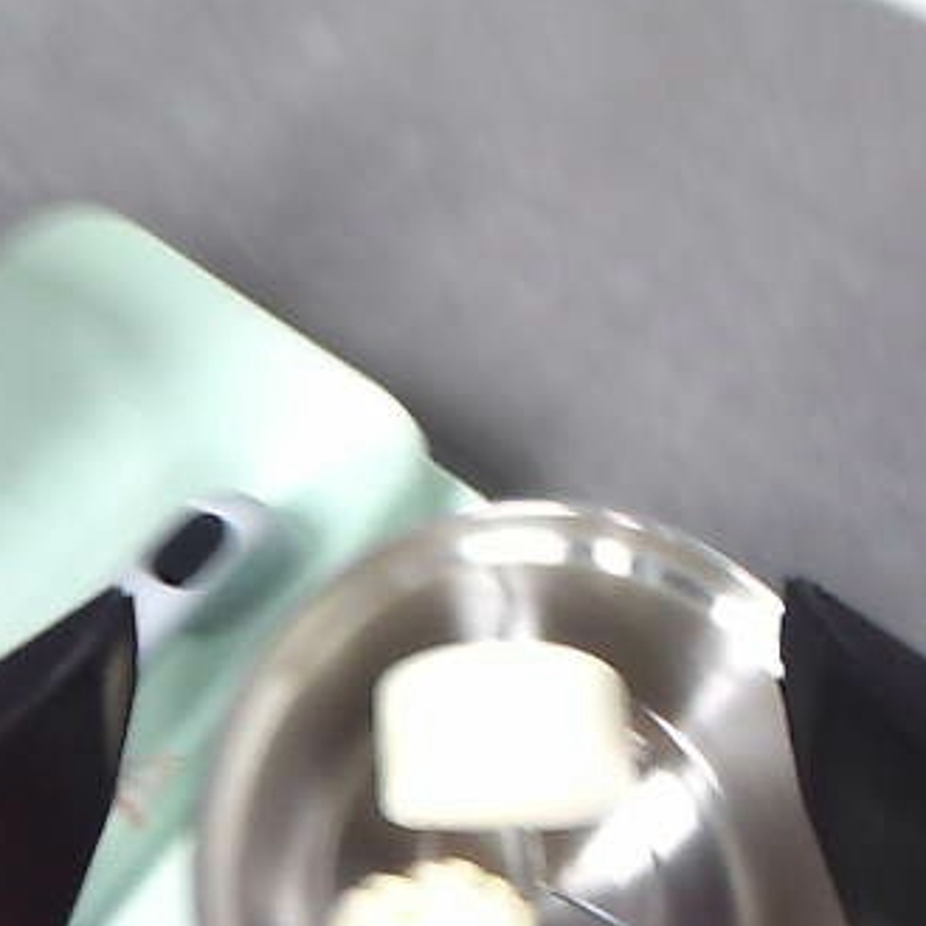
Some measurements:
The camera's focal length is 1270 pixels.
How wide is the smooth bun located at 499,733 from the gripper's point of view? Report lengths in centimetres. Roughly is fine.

The smooth bun located at 499,733: about 4 centimetres.

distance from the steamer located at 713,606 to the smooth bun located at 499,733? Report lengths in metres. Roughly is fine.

About 0.06 metres.

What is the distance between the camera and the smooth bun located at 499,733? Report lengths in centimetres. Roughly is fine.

Depth: 30 centimetres.

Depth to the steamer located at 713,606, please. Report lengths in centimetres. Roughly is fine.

The camera is 30 centimetres from the steamer located at 713,606.

